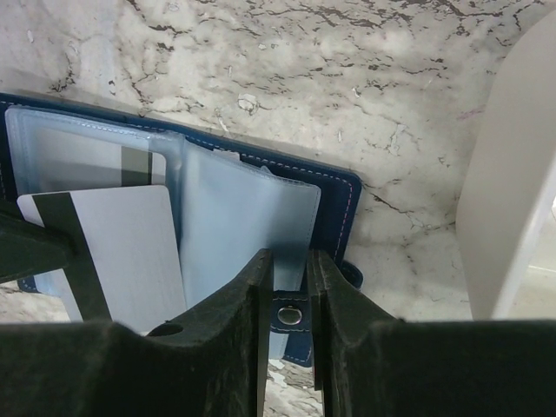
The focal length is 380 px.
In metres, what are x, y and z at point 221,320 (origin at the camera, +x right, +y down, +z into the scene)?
(-0.012, 0.023, 0.080)

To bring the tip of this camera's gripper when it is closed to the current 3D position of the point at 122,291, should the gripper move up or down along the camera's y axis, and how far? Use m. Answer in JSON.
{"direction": "down", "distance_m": 0.019}

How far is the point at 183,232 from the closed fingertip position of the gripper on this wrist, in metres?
0.05

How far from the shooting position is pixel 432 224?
0.473ft

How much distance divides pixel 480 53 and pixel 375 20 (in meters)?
0.04

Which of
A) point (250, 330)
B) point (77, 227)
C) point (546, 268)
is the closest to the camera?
point (250, 330)

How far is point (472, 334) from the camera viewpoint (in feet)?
0.10

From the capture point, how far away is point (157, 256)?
170 millimetres

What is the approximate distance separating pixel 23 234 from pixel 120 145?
4.9 centimetres

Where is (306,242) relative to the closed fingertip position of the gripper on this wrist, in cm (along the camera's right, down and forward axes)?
(0.6, -0.6, 0.0)

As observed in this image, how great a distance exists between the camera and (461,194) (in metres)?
0.13

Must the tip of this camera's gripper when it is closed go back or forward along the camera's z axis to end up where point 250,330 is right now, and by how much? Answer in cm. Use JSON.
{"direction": "back", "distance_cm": 6.5}

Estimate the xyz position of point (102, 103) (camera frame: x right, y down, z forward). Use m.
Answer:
(-0.076, -0.045, 0.169)

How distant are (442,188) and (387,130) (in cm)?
3.1

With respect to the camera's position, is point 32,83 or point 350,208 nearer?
point 350,208

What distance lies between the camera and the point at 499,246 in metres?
0.07

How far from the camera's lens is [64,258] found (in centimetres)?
16.2

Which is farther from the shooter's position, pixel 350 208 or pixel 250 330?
pixel 350 208

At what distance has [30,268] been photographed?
158 millimetres

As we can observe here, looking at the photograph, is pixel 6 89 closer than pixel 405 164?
No

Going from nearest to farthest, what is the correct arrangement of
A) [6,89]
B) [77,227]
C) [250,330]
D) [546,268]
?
[250,330] < [546,268] < [77,227] < [6,89]

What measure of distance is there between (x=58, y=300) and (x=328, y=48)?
211 millimetres

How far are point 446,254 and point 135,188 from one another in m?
0.13

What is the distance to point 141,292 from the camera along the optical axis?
17.8 centimetres

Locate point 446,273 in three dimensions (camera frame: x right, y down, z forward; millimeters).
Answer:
(70, 27, 150)

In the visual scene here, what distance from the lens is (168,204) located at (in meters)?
0.16
